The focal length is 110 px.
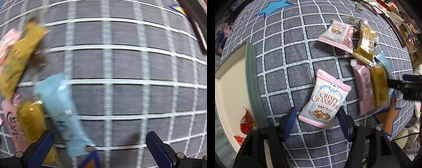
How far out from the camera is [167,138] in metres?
0.138

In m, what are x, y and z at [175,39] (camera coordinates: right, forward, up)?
(0.117, 0.141, 0.078)

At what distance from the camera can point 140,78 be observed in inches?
5.49

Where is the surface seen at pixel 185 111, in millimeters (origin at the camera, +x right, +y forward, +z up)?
(138, 140, -39)

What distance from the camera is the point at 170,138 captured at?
0.138 metres

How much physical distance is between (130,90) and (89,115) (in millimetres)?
63

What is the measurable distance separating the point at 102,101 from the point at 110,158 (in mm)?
88

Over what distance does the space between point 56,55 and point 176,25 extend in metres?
0.203

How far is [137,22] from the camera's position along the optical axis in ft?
0.464

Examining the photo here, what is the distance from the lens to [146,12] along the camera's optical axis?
14.1cm

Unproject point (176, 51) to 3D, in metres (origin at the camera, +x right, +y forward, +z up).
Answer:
(0.115, 0.141, 0.057)

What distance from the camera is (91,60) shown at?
140 millimetres

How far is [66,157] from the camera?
0.449 ft

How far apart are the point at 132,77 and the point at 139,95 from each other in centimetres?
2.5

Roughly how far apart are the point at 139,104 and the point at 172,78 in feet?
0.217

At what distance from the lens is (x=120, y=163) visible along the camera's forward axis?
5.41 inches

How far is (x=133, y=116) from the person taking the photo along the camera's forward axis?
13.9 cm
